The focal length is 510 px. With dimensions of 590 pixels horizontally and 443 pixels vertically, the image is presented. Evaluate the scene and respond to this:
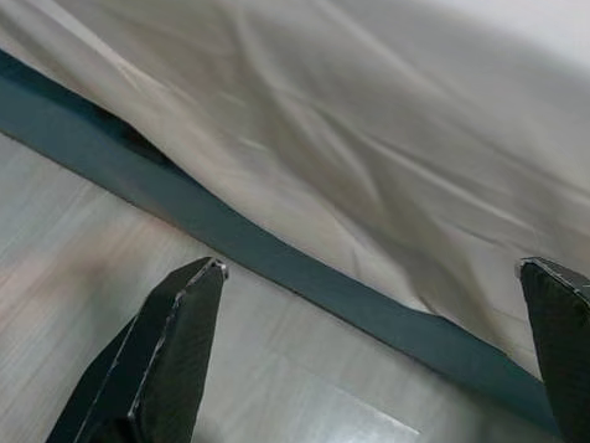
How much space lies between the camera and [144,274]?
580 millimetres

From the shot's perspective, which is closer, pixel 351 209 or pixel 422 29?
pixel 422 29

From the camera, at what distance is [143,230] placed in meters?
0.602

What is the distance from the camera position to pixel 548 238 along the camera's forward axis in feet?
0.758

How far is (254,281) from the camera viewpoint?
1.914ft

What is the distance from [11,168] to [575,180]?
620 millimetres

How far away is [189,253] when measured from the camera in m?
0.590

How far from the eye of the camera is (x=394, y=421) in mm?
540

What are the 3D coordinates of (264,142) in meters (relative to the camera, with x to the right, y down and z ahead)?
(-0.017, -0.047, 0.295)

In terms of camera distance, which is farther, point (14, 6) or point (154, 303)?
point (14, 6)

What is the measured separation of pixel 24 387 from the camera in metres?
0.527

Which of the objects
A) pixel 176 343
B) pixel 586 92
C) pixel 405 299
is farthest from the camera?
pixel 405 299

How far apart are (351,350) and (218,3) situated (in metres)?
0.423

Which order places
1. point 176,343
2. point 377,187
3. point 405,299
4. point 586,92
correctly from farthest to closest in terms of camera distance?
point 405,299
point 377,187
point 586,92
point 176,343

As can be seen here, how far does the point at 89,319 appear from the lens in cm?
55.7

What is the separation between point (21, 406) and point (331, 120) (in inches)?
17.75

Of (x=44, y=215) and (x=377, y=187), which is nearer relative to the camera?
(x=377, y=187)

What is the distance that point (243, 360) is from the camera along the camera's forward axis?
1.799 ft

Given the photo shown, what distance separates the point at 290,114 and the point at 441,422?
0.421 meters

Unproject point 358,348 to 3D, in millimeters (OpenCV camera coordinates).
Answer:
(72, 140, 564)

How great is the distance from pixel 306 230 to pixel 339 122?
109 millimetres

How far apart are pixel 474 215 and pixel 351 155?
0.070 m

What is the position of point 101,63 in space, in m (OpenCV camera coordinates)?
(-0.117, -0.096, 0.312)
